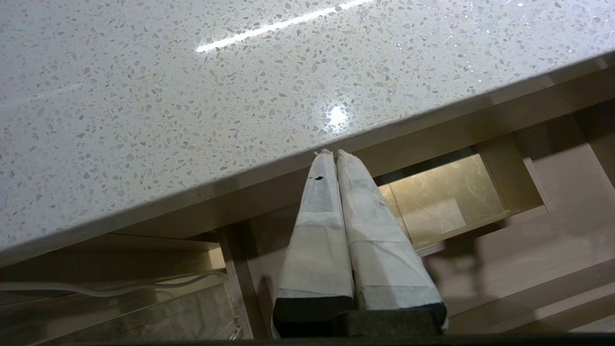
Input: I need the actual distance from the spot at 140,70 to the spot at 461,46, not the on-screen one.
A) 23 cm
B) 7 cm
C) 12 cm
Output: A)
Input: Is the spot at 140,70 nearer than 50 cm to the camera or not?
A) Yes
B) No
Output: A)
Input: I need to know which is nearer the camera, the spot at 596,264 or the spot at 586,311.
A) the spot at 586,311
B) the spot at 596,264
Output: A)
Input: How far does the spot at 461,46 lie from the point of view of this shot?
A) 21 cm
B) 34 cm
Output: A)
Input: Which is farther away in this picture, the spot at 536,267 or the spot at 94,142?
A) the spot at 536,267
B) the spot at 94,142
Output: A)
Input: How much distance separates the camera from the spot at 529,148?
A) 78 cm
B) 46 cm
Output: A)
